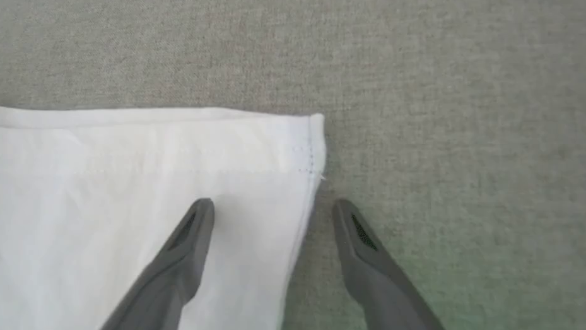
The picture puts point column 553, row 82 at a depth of 12.1 centimetres.
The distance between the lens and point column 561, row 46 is 12.5 centimetres.
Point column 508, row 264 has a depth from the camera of 10.6 centimetres.
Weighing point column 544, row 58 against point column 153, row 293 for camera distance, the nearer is point column 153, row 293.
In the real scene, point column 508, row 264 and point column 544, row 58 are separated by 8.1 centimetres, point to point.
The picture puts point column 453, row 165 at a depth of 11.7 centimetres.
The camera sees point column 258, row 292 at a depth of 11.3 centimetres.
